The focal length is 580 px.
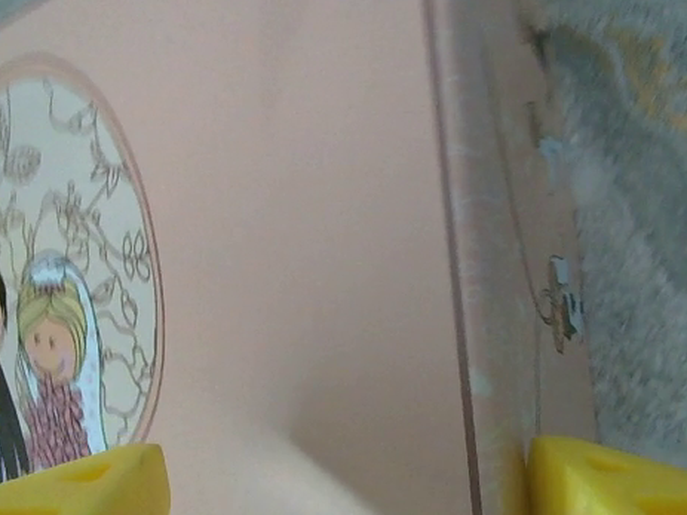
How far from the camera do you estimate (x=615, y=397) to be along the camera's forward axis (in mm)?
152

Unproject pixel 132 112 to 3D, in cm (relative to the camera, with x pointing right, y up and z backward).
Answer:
(-4.6, 3.2, -12.6)

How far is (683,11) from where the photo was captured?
14.1cm

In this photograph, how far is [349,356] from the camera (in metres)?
0.098

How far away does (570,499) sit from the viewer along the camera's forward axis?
0.255 feet

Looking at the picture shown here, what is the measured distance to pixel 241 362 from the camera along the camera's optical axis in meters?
0.110

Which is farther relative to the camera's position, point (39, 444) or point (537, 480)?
point (39, 444)

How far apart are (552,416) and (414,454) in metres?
0.039

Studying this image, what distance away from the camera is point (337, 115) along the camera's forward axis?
3.92 inches

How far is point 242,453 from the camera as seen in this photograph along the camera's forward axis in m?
0.110

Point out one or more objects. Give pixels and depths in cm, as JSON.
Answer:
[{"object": "cartoon couple", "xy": [54, 355], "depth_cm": 14.2}, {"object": "small metal fitting", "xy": [560, 300], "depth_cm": 13.4}]

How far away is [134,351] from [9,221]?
5.8 centimetres

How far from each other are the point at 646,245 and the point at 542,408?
0.063 m

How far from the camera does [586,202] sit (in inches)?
6.10

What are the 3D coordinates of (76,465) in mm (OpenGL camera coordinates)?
(-38, -30, -83)

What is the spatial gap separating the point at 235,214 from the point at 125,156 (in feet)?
0.115

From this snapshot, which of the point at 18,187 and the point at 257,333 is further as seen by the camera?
the point at 18,187

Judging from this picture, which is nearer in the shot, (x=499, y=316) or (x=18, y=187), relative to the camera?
(x=499, y=316)
